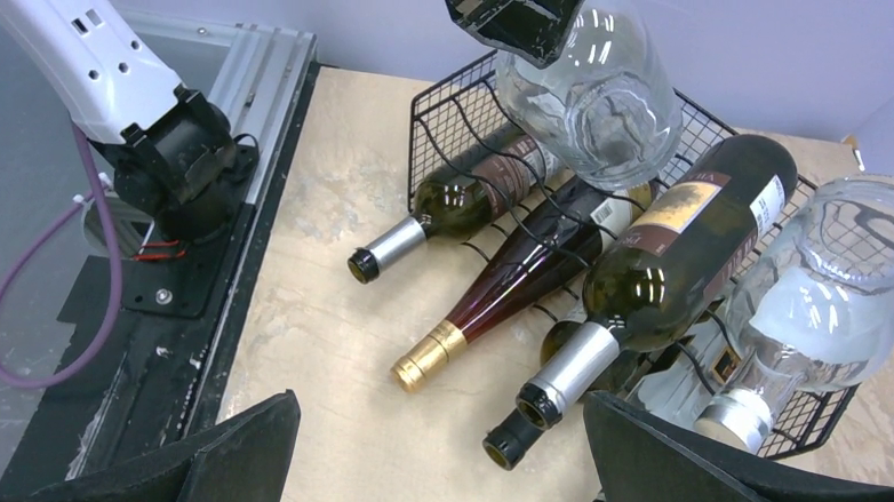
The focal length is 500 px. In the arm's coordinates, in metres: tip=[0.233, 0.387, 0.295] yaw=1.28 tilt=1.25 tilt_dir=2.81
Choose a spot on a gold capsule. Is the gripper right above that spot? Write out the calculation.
Gold capsule: at (430, 356)
Where the gripper would land: (398, 500)
Offset right in the image: about 0.020 m
Offset up in the image: about 0.102 m
Image right, in the arm's axes = (cos(yaw), sin(yaw)) = (cos(1.28), sin(1.28)) = (0.287, 0.958)
Image up, in the arm's axes = (-sin(yaw), cos(yaw)) = (-0.958, 0.287)
Move = offset right * image right + offset up * image up = 0.020 * (0.287, 0.958) + 0.102 * (-0.958, 0.287) = (-0.092, 0.048) m
Goal = tip + move = (0.233, 0.387) + (-0.092, 0.048) = (0.141, 0.435) m
Length of the move = sqrt((-0.092)^2 + 0.048^2) = 0.104 m
Lined up (within 0.02 m)? 0.104 >= 0.02, so no
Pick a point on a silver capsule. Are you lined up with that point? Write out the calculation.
Silver capsule: at (580, 363)
Where the gripper would land: (398, 500)
Offset right in the image: about 0.098 m
Offset up in the image: about 0.060 m
Image right, in the arm's axes = (cos(yaw), sin(yaw)) = (cos(1.28), sin(1.28)) = (0.287, 0.958)
Image up, in the arm's axes = (-sin(yaw), cos(yaw)) = (-0.958, 0.287)
Move = offset right * image right + offset up * image up = 0.098 * (0.287, 0.958) + 0.060 * (-0.958, 0.287) = (-0.029, 0.111) m
Goal = tip + move = (0.233, 0.387) + (-0.029, 0.111) = (0.204, 0.498) m
Length of the move = sqrt((-0.029)^2 + 0.111^2) = 0.115 m
Lined up (within 0.02 m)? 0.115 >= 0.02, so no
